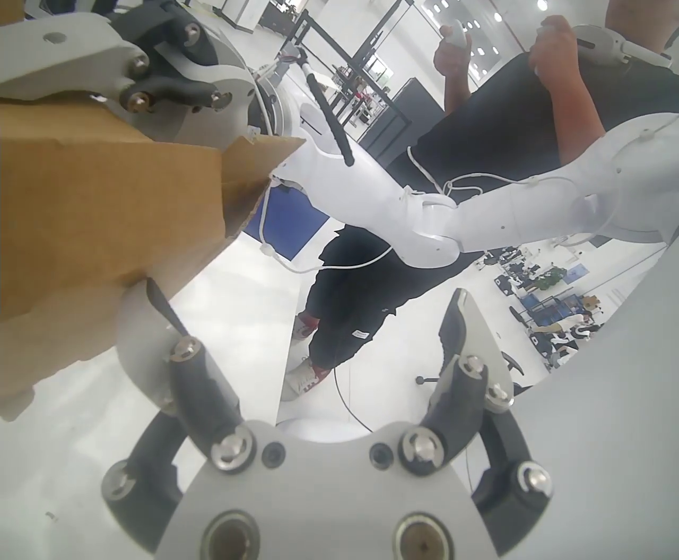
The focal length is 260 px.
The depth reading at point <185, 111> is 0.11 m.
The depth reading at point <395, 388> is 1.72 m.
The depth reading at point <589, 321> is 4.67 m.
